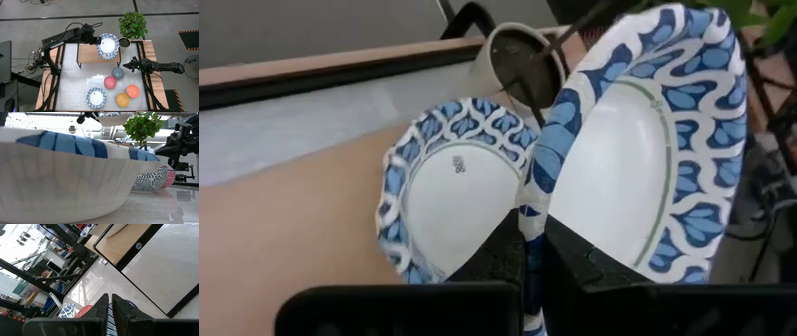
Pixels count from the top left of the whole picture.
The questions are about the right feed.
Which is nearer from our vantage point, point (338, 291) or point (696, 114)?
point (338, 291)

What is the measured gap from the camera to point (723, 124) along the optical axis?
5.97 inches

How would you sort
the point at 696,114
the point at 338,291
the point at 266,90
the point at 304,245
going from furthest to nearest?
the point at 266,90 > the point at 304,245 > the point at 696,114 > the point at 338,291

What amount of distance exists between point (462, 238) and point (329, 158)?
13.1cm

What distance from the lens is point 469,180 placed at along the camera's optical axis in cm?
28.5

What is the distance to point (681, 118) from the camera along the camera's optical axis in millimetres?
158

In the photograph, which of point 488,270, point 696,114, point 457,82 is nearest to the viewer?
point 488,270

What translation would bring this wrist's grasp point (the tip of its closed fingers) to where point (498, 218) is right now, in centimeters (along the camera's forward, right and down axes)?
(18.5, -1.2, 2.7)

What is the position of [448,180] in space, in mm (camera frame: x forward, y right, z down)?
(274, -48, 9)

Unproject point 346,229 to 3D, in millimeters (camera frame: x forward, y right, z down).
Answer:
(242, -124, 47)

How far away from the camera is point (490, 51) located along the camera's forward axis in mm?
397

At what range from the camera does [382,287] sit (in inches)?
1.39

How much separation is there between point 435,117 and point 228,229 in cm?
16.3

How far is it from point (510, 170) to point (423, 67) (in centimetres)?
27.7

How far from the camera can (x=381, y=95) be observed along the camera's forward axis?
43.8 cm

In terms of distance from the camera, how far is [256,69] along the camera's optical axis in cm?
35.3

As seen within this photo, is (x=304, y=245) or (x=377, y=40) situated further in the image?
(x=377, y=40)

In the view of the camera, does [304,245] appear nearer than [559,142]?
No

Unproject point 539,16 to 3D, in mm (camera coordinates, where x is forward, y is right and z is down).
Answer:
(1446, 187, -745)

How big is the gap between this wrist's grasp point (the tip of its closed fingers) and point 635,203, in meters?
0.09

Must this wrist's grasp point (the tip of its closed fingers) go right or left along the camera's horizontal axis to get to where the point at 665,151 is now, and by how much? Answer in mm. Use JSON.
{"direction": "right", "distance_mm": 81}

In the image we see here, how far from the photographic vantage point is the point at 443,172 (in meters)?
0.27

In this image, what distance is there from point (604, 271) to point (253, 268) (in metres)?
0.24

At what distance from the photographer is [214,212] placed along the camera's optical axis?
20.1 cm

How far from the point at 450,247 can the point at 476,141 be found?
0.331 feet

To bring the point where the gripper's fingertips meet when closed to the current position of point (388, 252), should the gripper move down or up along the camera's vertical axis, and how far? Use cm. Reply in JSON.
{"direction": "down", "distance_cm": 3.9}

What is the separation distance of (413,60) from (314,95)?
156 millimetres
